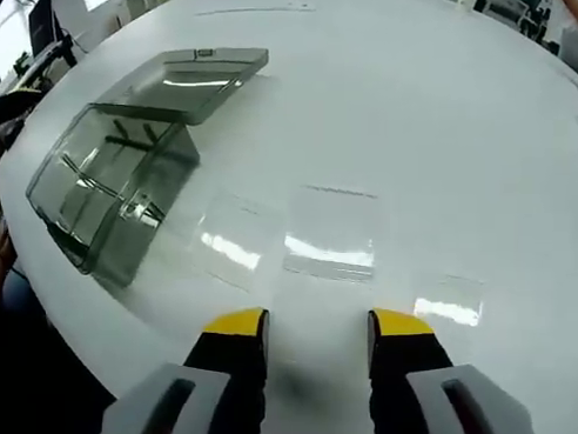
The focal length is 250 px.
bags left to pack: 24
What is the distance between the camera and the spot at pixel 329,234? 6 inches.
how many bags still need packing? there are 24 bags left to pack.
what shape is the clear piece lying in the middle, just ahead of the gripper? it's roughly square.
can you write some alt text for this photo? a two-fingered gripper with yellow tips over a white table with clear flat pieces and an open see-through container.
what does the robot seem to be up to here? it looks like it's handling clear bags or sheets, maybe to go with the open container.
